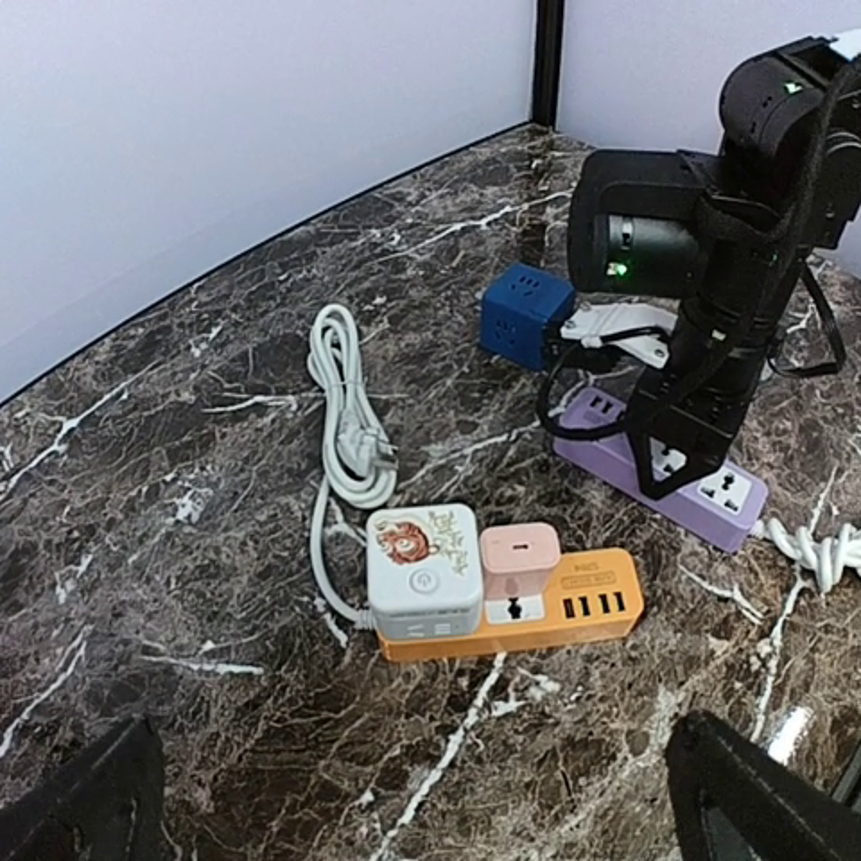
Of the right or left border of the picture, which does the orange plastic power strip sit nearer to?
right

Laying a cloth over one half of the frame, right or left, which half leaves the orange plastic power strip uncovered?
left

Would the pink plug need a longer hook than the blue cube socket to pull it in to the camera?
no

